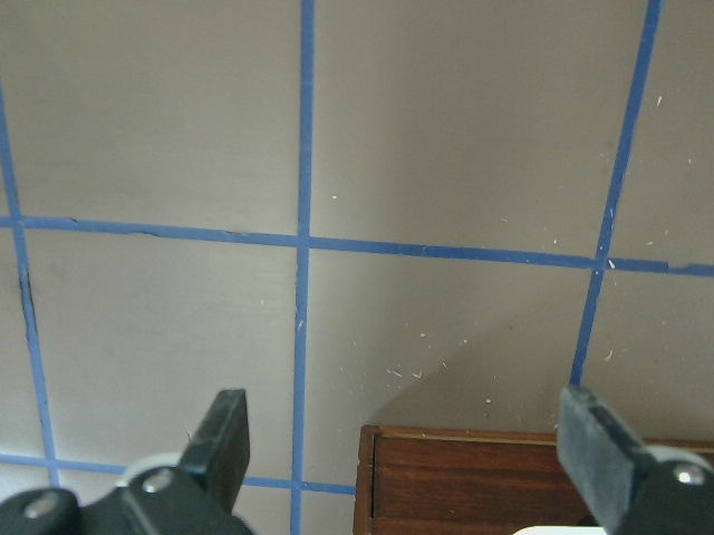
- viewer distance to the spot at pixel (262,244) (metres): 0.481
- viewer distance to the spot at pixel (63,463) (metres): 0.527
- viewer distance to the spot at pixel (404,424) (metres): 0.513
- viewer distance to the spot at pixel (157,365) (metres): 0.507
- viewer distance to the spot at pixel (288,465) (metres): 0.523
- viewer distance to the spot at pixel (589,362) (metres): 0.497
- camera range to the spot at pixel (594,368) (metres): 0.498
